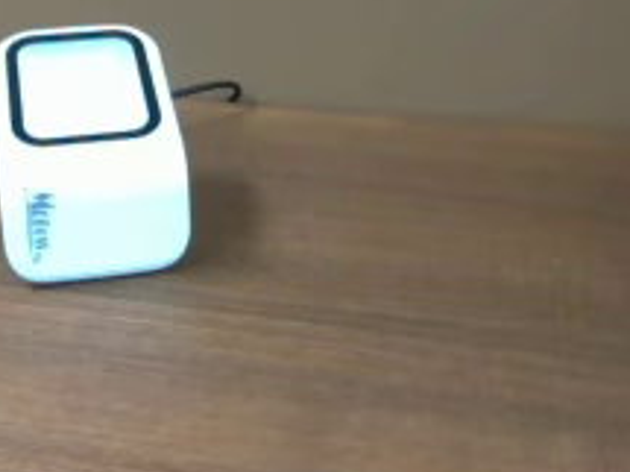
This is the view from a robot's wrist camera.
The range from the camera to pixel (458, 36) is 60.4 centimetres.
A straight line from pixel (13, 30) to pixel (373, 77) would be 24.8 centimetres long.
Looking through the camera, pixel (4, 400) is about 37.9 centimetres away.
Looking through the camera, pixel (13, 30) is about 62.8 centimetres away.
Along the camera's viewing axis, pixel (373, 77) is 62.5 centimetres out.
Seen from the camera, of pixel (244, 159) and pixel (45, 77) the further one is pixel (244, 159).
Pixel (458, 36) and pixel (370, 189) sit about 13.1 centimetres from each other.
